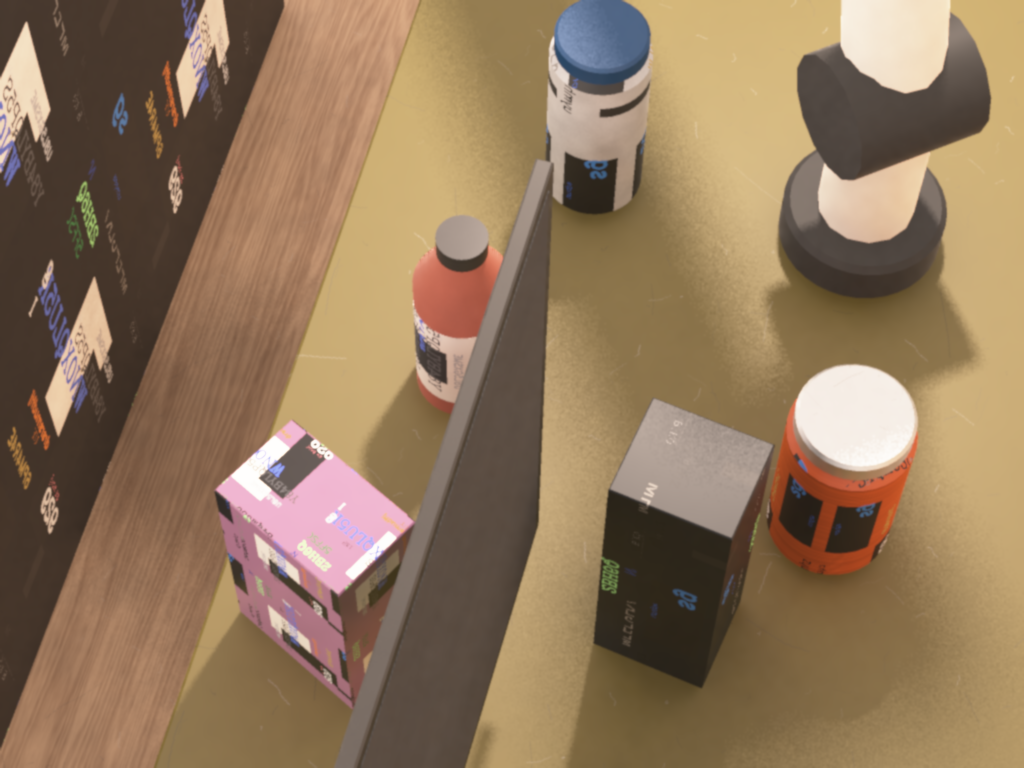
Q: Can you tell how far the jar near <598, 104> is from the camera in meters? Roughly is fine. Number only.
A: 1.4
Q: Depth reading at the spot at pixel <721, 329> in meters? Roughly is fine. Number only.
A: 1.5
Q: What's the depth to the box near <678, 540> in meters? Roughly is fine. Number only.
A: 1.2
Q: Checking: how far is the bottle near <451, 305> from my camera right now in meters? Roughly is fine. Number only.
A: 1.4
Q: The spot at pixel <139, 709> vs the spot at pixel <825, 183>: is the first one nearer the camera? Reply YES or NO.
A: NO
Q: From this vantage point, how far off is the spot at pixel <882, 417> in meters? Roughly is fine. Number only.
A: 1.3
